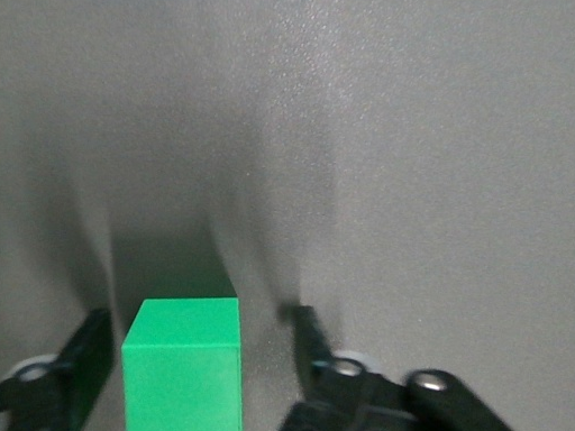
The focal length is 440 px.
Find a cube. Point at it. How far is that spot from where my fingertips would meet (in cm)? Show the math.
Where the fingertips would meet: pixel (204, 345), depth ≈ 16.4 cm
Cube: pixel (184, 378), depth ≈ 12.3 cm
Forward = object depth - fingertip depth = 12.3 - 16.4 = -4.1 cm
Right of the fingertips ≈ -0.3 cm
Down from the fingertips ≈ -0.6 cm
Distance = √(forward² + right² + down²) = √((-4.1)² + (-0.3)² + (-0.6)²) = 4.2 cm
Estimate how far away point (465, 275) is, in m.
0.157
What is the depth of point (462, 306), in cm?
15.8
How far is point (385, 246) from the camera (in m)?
0.155
